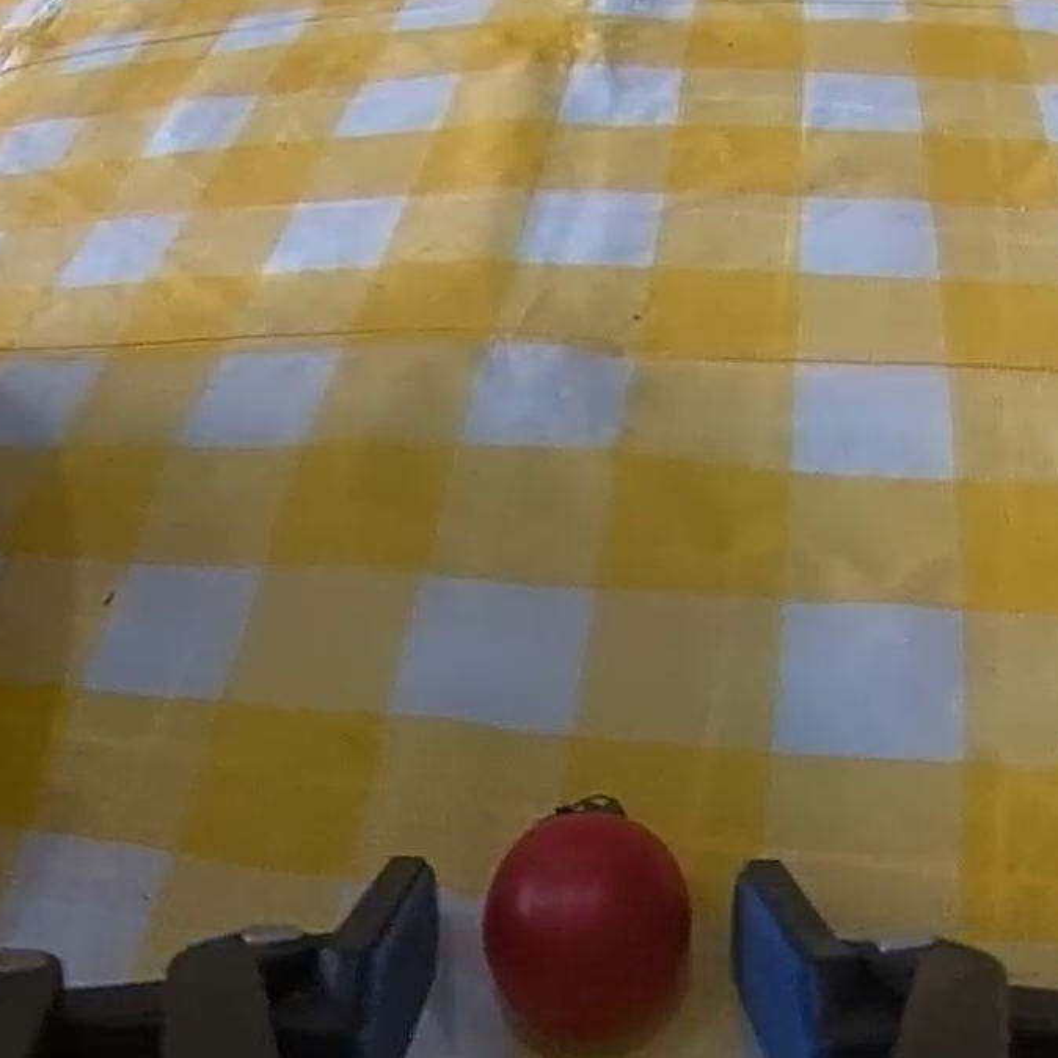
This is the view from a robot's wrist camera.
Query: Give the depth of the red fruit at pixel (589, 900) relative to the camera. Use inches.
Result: About 5.8 inches.
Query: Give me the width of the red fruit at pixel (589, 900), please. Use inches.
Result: About 1.1 inches.
